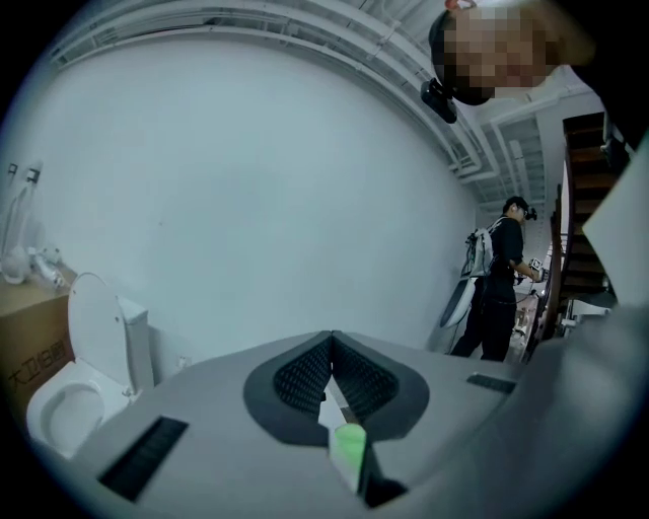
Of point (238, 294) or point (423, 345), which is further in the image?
point (423, 345)

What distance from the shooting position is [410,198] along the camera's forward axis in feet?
3.377

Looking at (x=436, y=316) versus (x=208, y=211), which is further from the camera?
(x=436, y=316)

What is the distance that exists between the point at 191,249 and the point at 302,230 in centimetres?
50.6

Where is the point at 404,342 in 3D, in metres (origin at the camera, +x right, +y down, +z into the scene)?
(0.608, 0.675, 1.061)

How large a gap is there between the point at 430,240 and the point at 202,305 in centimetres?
156.7

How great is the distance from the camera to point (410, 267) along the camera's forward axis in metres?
1.036

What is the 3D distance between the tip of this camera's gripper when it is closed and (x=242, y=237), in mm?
641

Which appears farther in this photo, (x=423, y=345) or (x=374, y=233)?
(x=423, y=345)

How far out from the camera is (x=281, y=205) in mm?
672

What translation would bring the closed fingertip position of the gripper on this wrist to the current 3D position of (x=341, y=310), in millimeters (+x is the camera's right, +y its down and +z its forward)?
(65, 239, 706)

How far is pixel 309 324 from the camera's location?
0.745 m

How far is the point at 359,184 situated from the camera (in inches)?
33.18

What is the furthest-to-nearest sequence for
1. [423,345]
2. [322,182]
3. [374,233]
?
[423,345] > [374,233] > [322,182]

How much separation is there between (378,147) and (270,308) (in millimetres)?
1209

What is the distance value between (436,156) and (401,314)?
1.622 meters

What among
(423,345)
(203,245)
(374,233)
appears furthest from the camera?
(423,345)

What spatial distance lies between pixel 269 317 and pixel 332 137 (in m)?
1.040

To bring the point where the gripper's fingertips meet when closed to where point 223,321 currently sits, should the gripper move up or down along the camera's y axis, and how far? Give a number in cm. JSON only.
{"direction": "down", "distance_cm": 23.4}

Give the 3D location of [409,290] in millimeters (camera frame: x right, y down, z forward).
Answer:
(600, 242, 1043)

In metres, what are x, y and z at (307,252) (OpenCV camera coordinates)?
(-0.096, -0.024, 0.729)

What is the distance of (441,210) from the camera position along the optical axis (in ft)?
4.036

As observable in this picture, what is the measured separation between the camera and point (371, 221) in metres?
0.881

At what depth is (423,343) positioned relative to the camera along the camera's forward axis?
3.886 ft

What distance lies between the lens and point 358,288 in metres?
0.854

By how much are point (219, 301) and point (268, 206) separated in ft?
1.562

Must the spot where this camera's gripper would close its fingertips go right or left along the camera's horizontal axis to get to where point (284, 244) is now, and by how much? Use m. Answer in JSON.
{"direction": "left", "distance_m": 0.206}
